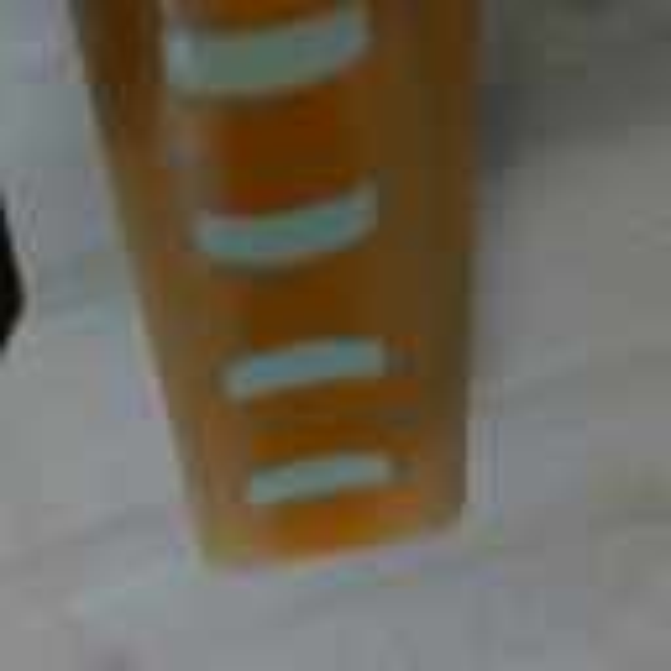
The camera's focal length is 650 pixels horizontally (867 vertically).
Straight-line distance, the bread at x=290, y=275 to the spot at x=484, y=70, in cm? 4.0 cm.
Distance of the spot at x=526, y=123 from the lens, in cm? 9.8 cm.
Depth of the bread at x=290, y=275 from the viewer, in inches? 3.0 in.
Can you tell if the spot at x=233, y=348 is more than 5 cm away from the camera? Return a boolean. True
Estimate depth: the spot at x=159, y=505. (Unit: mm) 129 mm.
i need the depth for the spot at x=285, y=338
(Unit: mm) 79 mm.
